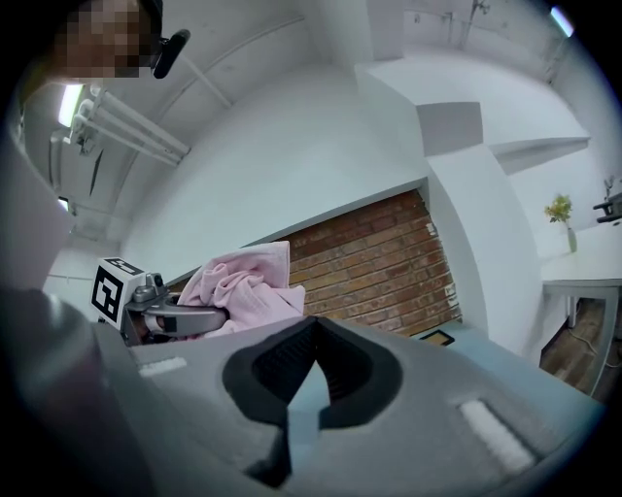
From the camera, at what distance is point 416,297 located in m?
0.59

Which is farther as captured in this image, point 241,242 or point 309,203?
point 241,242

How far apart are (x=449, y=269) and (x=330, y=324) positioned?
0.80 meters

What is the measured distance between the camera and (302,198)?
666 mm

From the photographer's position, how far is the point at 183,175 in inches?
43.66

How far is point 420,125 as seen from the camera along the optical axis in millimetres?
399

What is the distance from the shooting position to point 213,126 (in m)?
1.12

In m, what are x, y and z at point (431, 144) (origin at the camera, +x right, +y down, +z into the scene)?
(0.482, -0.414, 0.439)

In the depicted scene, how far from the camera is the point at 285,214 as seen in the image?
2.226 ft

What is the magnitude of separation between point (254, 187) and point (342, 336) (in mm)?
859

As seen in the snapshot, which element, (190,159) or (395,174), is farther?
(190,159)

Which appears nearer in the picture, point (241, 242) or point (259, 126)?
point (241, 242)

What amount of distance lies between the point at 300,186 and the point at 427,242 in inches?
26.27

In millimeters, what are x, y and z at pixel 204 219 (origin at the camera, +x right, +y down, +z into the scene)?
(-744, -168, 861)

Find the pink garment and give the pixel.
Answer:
(243,290)

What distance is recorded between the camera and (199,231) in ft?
2.82

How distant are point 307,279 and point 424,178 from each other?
73.7 centimetres

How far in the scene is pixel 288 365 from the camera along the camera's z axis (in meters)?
0.07
